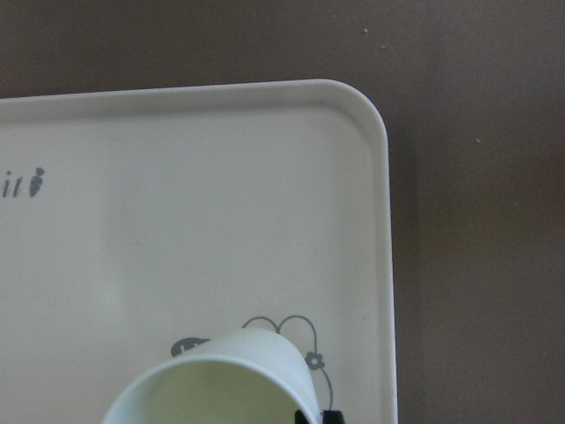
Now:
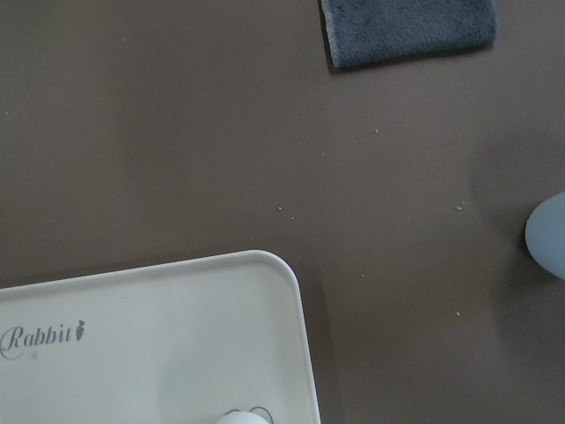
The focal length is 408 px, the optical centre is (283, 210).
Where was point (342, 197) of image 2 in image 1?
[462, 24]
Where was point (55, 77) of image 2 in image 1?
out of view
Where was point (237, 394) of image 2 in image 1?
[267, 295]
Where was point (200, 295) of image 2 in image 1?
[230, 146]
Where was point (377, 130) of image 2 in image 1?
out of view
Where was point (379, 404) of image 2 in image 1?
[477, 326]
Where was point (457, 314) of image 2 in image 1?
out of view
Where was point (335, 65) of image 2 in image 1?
out of view
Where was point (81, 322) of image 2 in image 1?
[40, 171]
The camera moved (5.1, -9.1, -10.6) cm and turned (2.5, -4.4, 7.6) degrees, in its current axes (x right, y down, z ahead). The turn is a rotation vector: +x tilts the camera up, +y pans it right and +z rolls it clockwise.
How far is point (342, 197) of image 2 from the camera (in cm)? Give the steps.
Same point in image 1: (462, 24)
Lens distortion: small
Corrected for the turn = (462, 24) rotated by (-2.5, 4.4, -7.6) degrees = (471, 15)
Shift in y = 15 - 197 = -182 px
Pixels from centre = 15 - 210 = -195 px
Depth = (focal length * move down - pixels from centre * move ahead) / shift = (408 * (-9.1) - (-195) * (-10.6)) / (-182) = (-3712.8 - 2067) / (-182) = -5779.8 / (-182) = 31.8 cm
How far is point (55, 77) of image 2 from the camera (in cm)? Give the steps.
Same point in image 1: out of view, so can't triangulate
Estimated depth ≈ 36.6 cm
